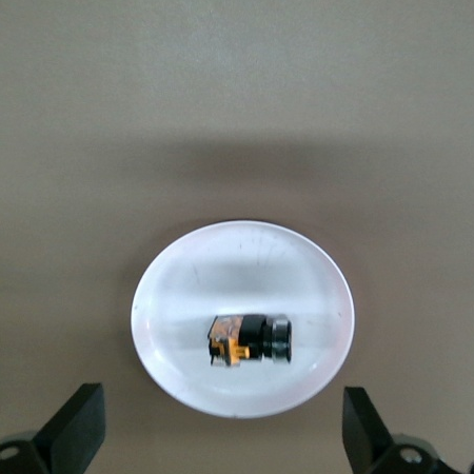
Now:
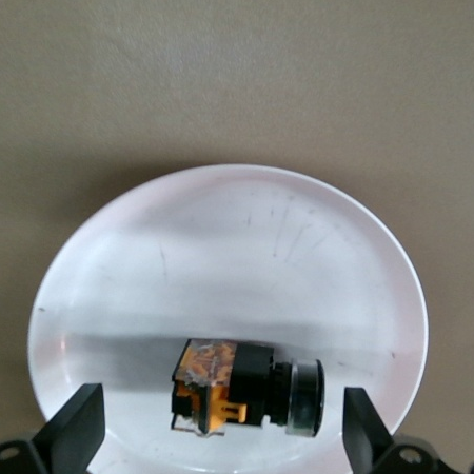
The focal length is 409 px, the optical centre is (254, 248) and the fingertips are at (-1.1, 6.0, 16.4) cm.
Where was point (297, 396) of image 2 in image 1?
[276, 341]
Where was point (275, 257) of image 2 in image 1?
[258, 264]
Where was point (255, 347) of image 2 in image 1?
[253, 316]
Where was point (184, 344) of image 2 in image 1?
[214, 319]
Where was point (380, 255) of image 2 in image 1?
[319, 258]
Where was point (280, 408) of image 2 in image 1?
[267, 347]
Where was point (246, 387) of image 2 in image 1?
[247, 339]
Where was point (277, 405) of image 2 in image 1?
[265, 346]
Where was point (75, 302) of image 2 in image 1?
[151, 301]
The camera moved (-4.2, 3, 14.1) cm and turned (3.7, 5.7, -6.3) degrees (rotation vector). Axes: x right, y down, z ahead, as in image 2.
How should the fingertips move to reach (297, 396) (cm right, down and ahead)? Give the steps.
Same point in image 1: (276, 341)
Lens distortion: small
With the camera's turn undone = (276, 341) rotated by (-3.7, -5.7, 6.3) degrees = (223, 369)
Shift in x = 223 - 297 = -74 px
Pixels from centre = 223 - 254 = -31 px
Depth = (focal length × move right - pixels from centre × move ahead) / shift = (409 × (-4.2) - (-31) × 14.1) / (-74) = (-1717.8 - (-437.1)) / (-74) = -1280.7 / (-74) = 17.3 cm
Right of the camera = (x - centre x) × depth / focal length = (297 - 254) × 17.3 / 409 = 1.8 cm
Down from the camera = (y - centre y) × depth / focal length = (396 - 248) × 17.3 / 409 = 6.3 cm
From the fingertips = (right, down, depth) - fingertips = (1.8, 6.3, 17.3) - (-1.1, 6.0, 16.4) = (2.9, 0.3, 0.9) cm
If I closed now, would that point be between the fingertips? maybe
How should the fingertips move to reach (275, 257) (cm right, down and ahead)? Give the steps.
Same point in image 1: (258, 264)
Lens distortion: small
With the camera's turn undone = (258, 264) rotated by (-3.7, -5.7, 6.3) degrees = (214, 289)
Shift in x = 214 - 275 = -61 px
Pixels from centre = 214 - 254 = -40 px
Depth = (focal length × move right - pixels from centre × move ahead) / shift = (409 × (-4.2) - (-40) × 14.1) / (-61) = (-1717.8 - (-564)) / (-61) = -1153.8 / (-61) = 18.9 cm
Right of the camera = (x - centre x) × depth / focal length = (275 - 254) × 18.9 / 409 = 1.0 cm
Down from the camera = (y - centre y) × depth / focal length = (257 - 248) × 18.9 / 409 = 0.4 cm
From the fingertips = (right, down, depth) - fingertips = (1.0, 0.4, 18.9) - (-1.1, 6.0, 16.4) = (2.1, -5.6, 2.5) cm
If I closed now, would that point be between the fingertips? no
